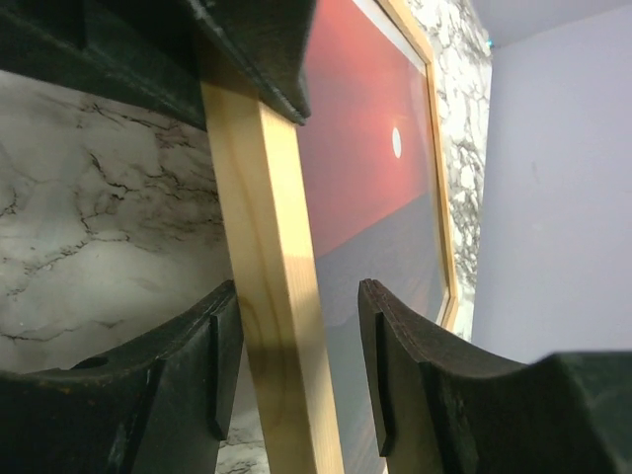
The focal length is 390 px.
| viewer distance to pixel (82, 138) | 0.206 m |
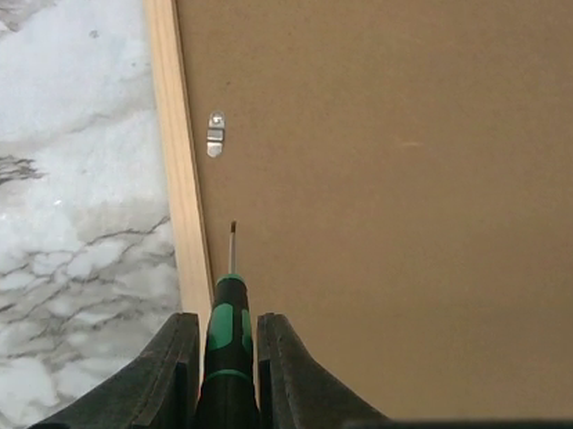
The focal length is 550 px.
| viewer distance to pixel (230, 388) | 0.089 m |
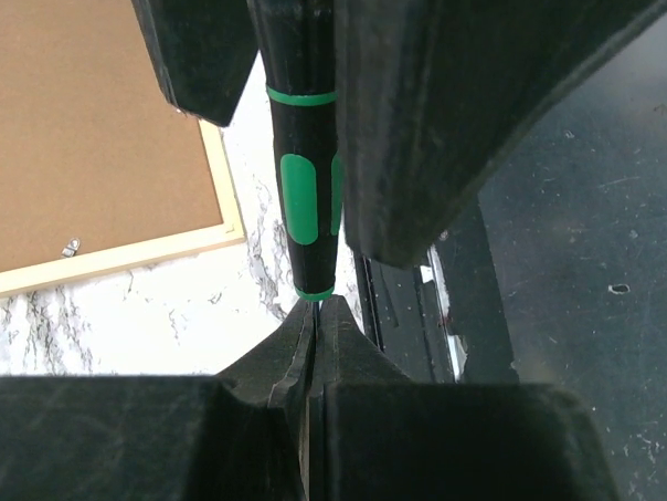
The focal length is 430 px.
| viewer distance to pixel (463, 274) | 0.407 m |
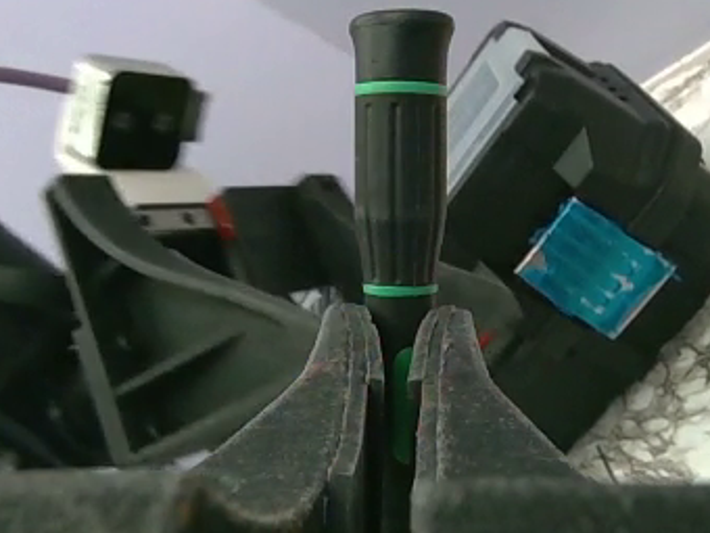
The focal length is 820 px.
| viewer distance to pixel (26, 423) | 0.358 m |
